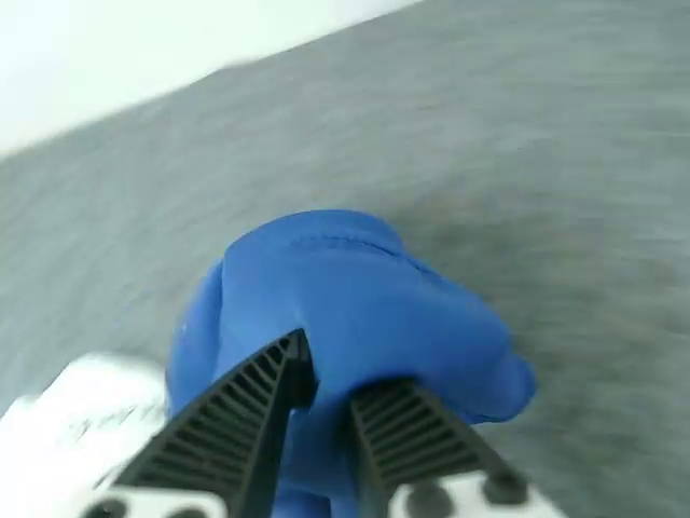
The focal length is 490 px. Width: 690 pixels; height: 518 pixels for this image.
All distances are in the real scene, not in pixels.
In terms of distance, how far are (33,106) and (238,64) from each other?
7.23 inches

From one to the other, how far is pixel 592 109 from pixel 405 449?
329mm

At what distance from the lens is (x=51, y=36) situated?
37.8 centimetres

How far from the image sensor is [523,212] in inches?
12.79

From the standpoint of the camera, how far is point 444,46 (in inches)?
15.41

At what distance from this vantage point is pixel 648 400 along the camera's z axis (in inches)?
10.60

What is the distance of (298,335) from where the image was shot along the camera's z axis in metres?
0.127

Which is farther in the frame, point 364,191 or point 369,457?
point 364,191

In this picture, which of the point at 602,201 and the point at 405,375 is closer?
the point at 405,375

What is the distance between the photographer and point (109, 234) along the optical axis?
403mm

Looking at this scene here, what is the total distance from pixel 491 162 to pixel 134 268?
0.927ft

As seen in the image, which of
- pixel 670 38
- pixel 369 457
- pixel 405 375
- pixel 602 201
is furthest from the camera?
pixel 670 38

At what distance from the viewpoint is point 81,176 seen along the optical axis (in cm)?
43.5

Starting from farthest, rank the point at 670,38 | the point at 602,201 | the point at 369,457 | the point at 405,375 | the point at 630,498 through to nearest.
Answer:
the point at 670,38, the point at 602,201, the point at 630,498, the point at 405,375, the point at 369,457

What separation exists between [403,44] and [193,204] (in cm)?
21.6

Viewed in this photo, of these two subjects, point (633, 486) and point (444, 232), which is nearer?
point (633, 486)

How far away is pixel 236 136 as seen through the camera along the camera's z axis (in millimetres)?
409

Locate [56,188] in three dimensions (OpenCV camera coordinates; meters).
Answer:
(-0.256, -0.064, 0.437)

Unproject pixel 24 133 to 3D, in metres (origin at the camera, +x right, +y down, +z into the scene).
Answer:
(-0.295, -0.117, 0.451)

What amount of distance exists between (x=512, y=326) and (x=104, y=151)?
1.229ft

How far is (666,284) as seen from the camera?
28.7 cm

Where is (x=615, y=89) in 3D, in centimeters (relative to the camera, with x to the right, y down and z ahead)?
(19.1, -12.0, 34.2)
